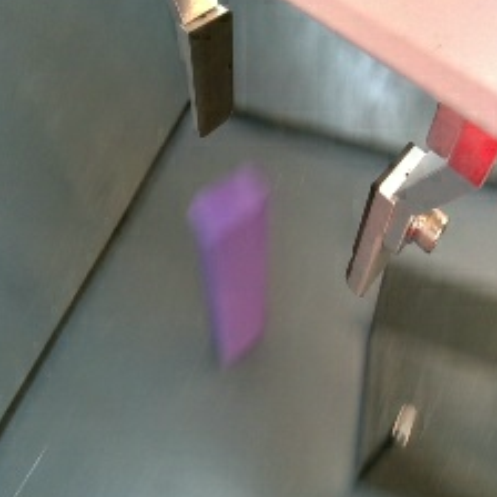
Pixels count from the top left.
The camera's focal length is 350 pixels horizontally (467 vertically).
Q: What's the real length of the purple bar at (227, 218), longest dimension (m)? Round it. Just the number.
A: 0.10
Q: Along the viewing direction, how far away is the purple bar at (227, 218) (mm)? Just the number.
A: 160
